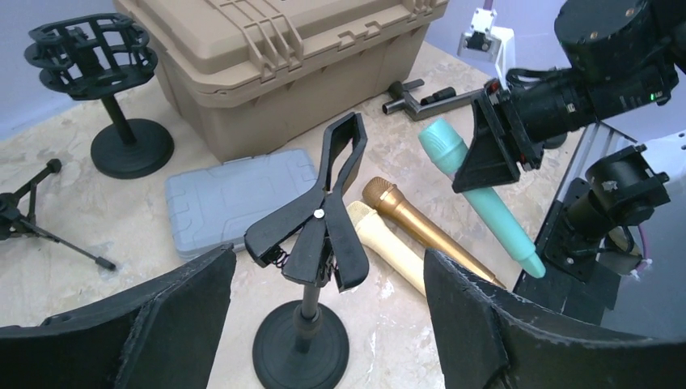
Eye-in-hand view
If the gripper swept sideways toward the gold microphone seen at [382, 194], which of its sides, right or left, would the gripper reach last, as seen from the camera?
Right.

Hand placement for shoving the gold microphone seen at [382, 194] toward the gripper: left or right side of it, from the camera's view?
Right.

